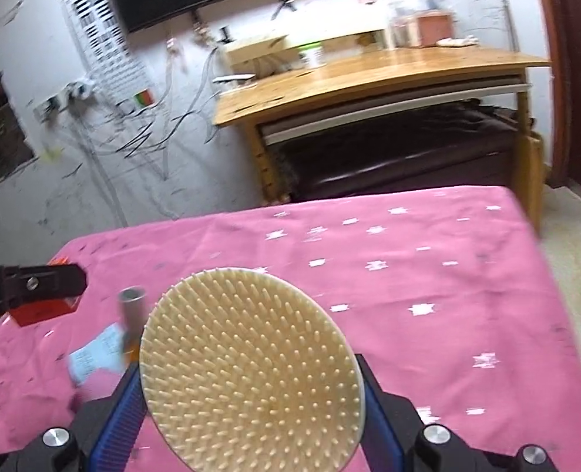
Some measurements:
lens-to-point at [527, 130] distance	107 cm
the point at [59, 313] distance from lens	17 cm
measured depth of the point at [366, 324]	23 cm
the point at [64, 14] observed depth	116 cm
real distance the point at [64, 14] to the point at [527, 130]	194 cm
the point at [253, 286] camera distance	11 cm
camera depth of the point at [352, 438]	9 cm
